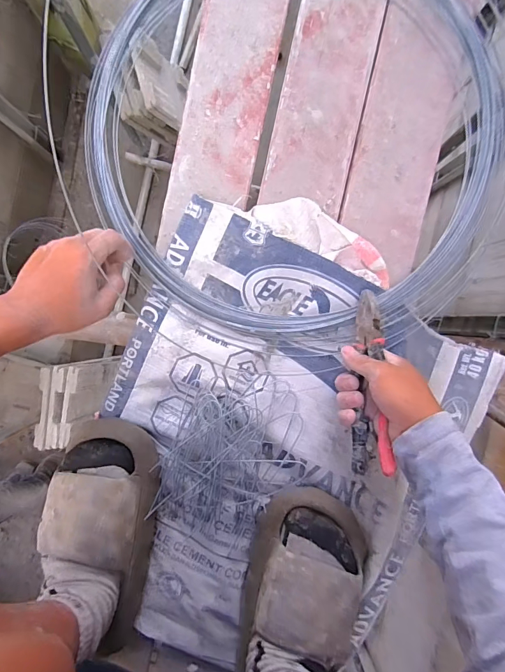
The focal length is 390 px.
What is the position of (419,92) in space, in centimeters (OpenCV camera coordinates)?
(19.9, -29.4, 48.2)

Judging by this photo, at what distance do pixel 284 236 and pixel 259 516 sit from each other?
34.6 centimetres

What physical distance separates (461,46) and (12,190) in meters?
1.891

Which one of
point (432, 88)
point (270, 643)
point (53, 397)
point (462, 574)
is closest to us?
point (462, 574)

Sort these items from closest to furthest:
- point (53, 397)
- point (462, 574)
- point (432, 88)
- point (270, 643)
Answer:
point (462, 574) < point (270, 643) < point (432, 88) < point (53, 397)

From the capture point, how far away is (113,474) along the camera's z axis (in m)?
0.443

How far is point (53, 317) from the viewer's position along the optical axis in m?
0.346

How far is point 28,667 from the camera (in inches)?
7.66

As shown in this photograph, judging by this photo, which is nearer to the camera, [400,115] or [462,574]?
[462,574]

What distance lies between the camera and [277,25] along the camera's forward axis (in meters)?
0.469

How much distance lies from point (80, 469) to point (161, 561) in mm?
157

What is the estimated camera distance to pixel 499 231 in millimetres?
1484

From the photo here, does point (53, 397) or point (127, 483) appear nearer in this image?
point (127, 483)

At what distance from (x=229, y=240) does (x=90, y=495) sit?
0.332 meters

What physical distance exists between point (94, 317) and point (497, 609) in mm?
410

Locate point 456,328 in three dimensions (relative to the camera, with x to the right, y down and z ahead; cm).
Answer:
(81.2, -3.2, 163.2)

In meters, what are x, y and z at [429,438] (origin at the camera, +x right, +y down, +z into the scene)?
(0.157, 0.092, 0.363)

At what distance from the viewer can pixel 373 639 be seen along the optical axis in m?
1.682

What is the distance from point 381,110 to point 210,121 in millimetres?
210

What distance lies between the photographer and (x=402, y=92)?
0.484 metres

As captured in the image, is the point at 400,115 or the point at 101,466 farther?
the point at 400,115

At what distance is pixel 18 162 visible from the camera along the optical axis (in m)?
1.710

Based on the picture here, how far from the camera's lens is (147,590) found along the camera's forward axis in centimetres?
48.4
